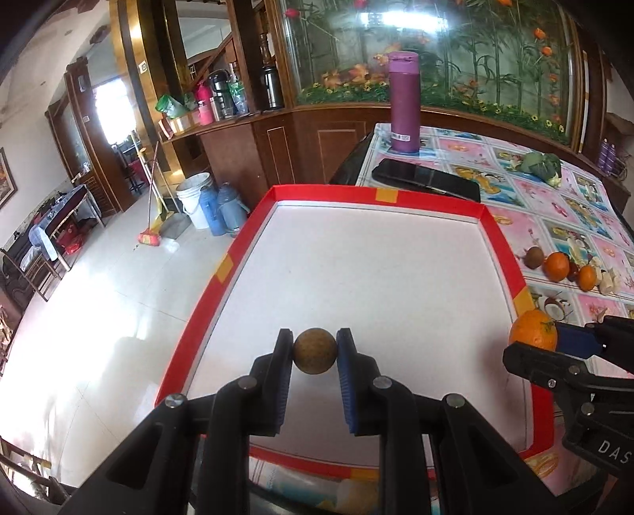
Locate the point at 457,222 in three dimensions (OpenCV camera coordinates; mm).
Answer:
(167, -58, 242)

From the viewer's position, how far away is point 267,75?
1074 millimetres

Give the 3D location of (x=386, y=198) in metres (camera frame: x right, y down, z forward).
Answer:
(0.081, -0.083, 0.252)

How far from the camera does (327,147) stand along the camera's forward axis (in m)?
1.28

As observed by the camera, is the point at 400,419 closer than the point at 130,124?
Yes

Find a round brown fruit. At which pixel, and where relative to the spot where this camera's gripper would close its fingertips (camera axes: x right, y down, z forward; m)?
(315,350), offset (0.001, 0.001, -0.022)

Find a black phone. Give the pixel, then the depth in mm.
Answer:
[426, 179], 310 mm

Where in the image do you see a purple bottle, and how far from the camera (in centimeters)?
(404, 103), 35.5 centimeters

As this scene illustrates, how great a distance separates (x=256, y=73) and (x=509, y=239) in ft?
5.06

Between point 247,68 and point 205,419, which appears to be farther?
point 247,68

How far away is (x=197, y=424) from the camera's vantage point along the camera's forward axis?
63 mm

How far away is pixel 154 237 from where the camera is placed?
168.7 cm

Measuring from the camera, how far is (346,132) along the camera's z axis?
3.847 ft

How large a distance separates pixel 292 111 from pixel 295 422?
4.711 feet

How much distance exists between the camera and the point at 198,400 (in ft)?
0.23

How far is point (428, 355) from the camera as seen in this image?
0.488ft

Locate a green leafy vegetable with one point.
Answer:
[543,166]

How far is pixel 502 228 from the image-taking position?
0.24 m

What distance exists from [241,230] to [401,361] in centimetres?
17.6

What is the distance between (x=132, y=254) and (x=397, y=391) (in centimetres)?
232.3

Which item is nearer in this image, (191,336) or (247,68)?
(191,336)

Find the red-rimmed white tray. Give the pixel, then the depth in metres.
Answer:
[246, 246], 0.227 metres
